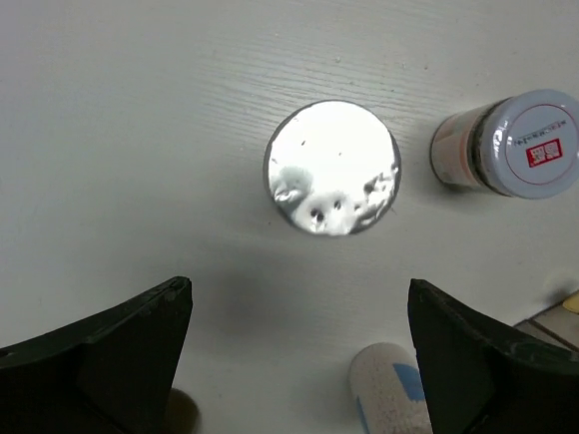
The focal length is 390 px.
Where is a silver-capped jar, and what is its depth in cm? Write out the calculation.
Position in the image: (331, 160)
Endpoints: (264, 168), (400, 168)
Apparent size = 400 - 264 = 136 px
True size ≈ 5.8 cm
Distance = focal length * true size / apparent size = 390 * 5.8 / 136 = 16.6 cm
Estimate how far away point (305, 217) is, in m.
0.166
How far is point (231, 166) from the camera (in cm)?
30.3
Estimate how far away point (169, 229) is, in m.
0.309
